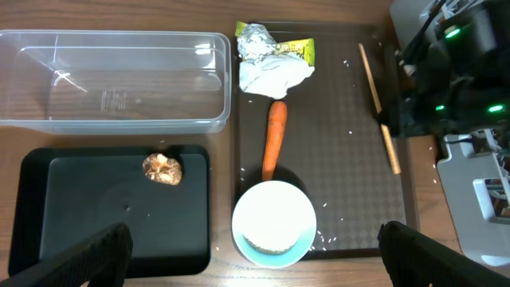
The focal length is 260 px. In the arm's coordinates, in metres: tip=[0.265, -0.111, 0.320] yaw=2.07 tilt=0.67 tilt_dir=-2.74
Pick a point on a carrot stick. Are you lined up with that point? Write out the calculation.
Carrot stick: pixel (276, 120)
Spot straight below the gripper: (239, 207)
Gap right in the picture ≈ 0.056 m
Gap up in the picture ≈ 0.134 m
Picture right, in the arm's axes = (cos(yaw), sin(yaw)) = (cos(2.07), sin(2.07)) = (-0.479, 0.878)
Picture up, in the arm's axes = (-sin(yaw), cos(yaw)) = (-0.878, -0.479)
Move = gap right · picture right + gap up · picture up = 0.056 · (-0.479, 0.878) + 0.134 · (-0.878, -0.479) = (-0.144, -0.015) m
Goal = tip + move = (0.265, -0.111) + (-0.144, -0.015) = (0.121, -0.126) m
Distance to move = √((-0.144)² + (-0.015)²) = 0.145 m
Lined up (within 0.02 m)? 0.145 ≥ 0.02, so no
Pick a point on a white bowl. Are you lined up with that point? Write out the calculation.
White bowl: pixel (273, 194)
Spot straight below the gripper: (239, 207)
Gap right in the picture ≈ 0.050 m
Gap up in the picture ≈ 0.019 m
Picture right, in the arm's axes = (cos(yaw), sin(yaw)) = (cos(2.07), sin(2.07)) = (-0.479, 0.878)
Picture up, in the arm's axes = (-sin(yaw), cos(yaw)) = (-0.878, -0.479)
Move = gap right · picture right + gap up · picture up = 0.050 · (-0.479, 0.878) + 0.019 · (-0.878, -0.479) = (-0.041, 0.035) m
Goal = tip + move = (0.265, -0.111) + (-0.041, 0.035) = (0.224, -0.076) m
Distance to move = √((-0.041)² + 0.035²) = 0.054 m
Lined up (within 0.02 m)? 0.054 ≥ 0.02, so no
